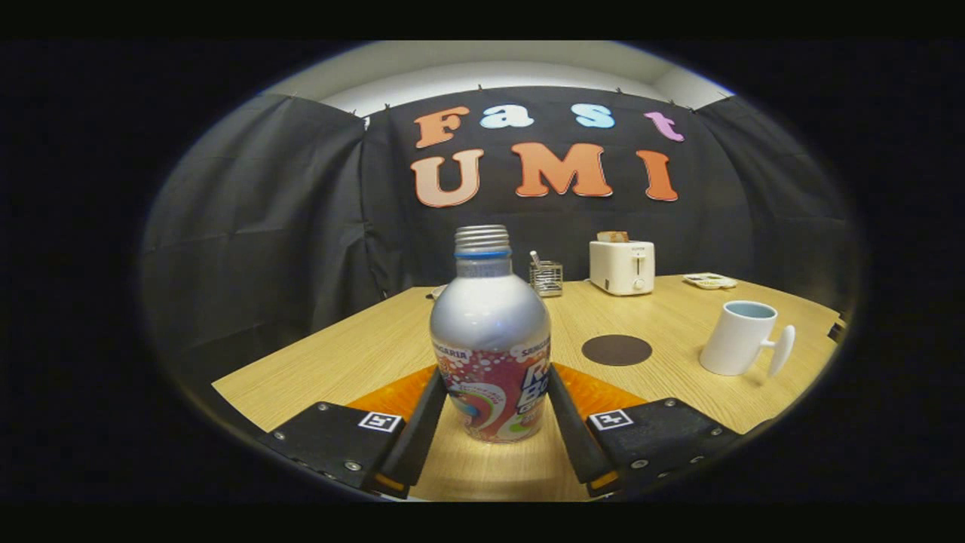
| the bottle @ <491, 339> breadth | 0.06 metres |
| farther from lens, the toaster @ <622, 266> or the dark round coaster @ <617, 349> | the toaster |
